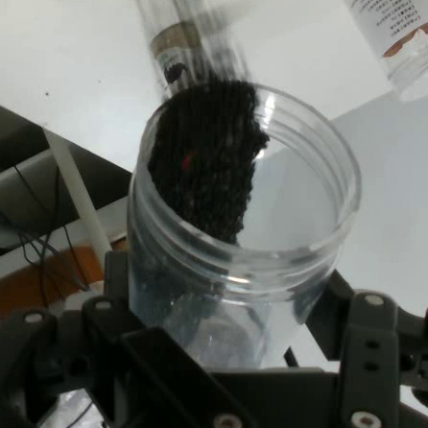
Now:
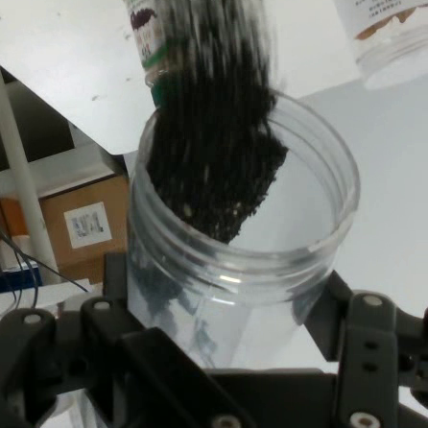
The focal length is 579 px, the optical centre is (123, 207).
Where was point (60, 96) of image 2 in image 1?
[113, 149]
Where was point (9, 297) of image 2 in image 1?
hidden
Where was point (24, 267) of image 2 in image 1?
hidden
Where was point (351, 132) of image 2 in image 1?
[413, 135]
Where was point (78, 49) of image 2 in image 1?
[122, 106]
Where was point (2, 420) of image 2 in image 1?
on the gripper
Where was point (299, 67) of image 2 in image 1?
[344, 83]
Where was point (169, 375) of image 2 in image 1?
on the gripper
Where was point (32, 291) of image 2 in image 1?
hidden
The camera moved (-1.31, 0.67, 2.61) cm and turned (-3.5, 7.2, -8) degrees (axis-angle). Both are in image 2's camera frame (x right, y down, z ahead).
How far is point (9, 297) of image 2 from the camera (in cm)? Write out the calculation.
Same point in image 1: hidden, so can't triangulate
Depth ≈ 88.0 cm
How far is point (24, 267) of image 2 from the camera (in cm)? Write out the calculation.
Same point in image 1: hidden, so can't triangulate
Depth ≈ 125.6 cm
